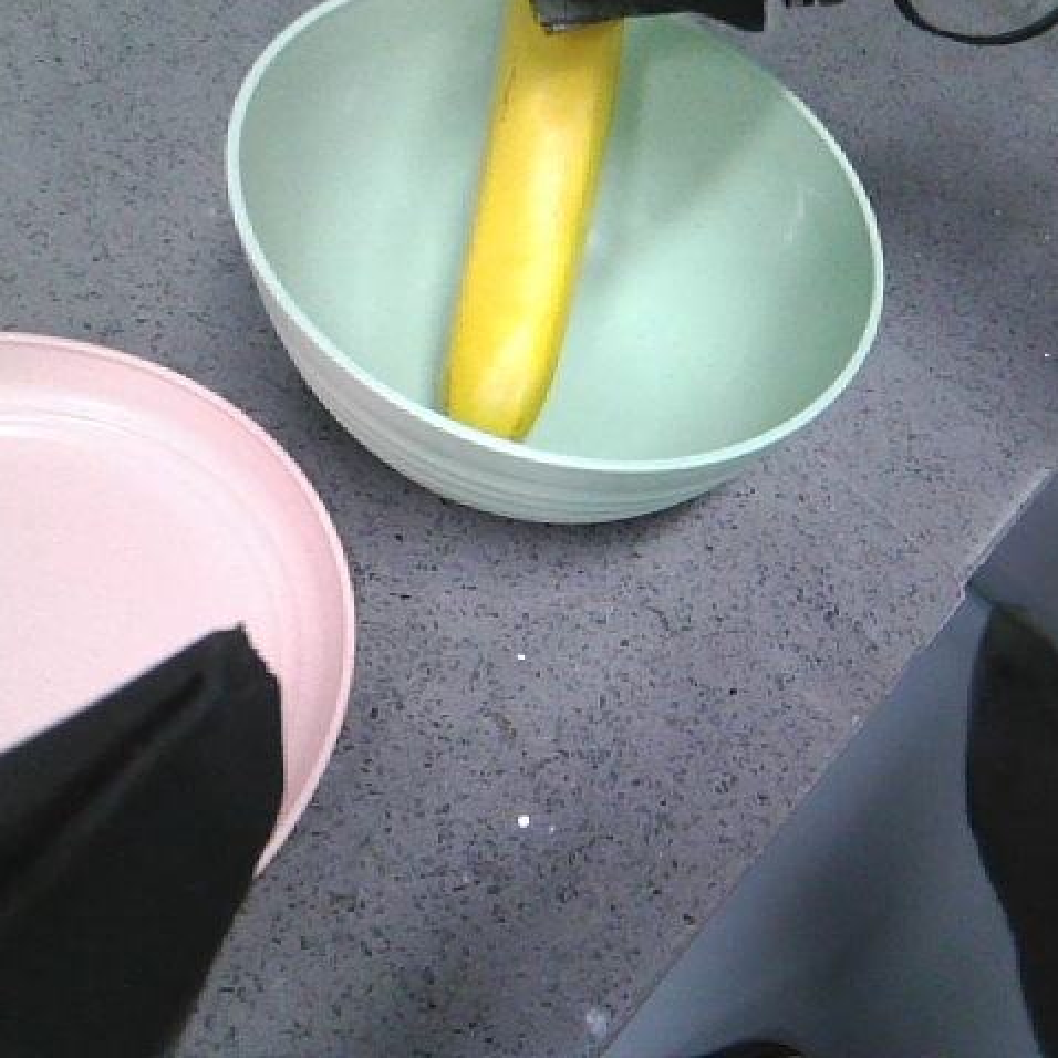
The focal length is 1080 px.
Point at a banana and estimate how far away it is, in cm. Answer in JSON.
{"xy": [554, 100], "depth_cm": 35.6}
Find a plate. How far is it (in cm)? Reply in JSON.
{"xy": [127, 516], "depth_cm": 32.5}
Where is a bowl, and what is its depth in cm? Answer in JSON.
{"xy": [727, 306], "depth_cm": 39.7}
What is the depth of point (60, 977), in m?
0.071
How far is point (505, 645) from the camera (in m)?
0.344
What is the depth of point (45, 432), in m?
0.326
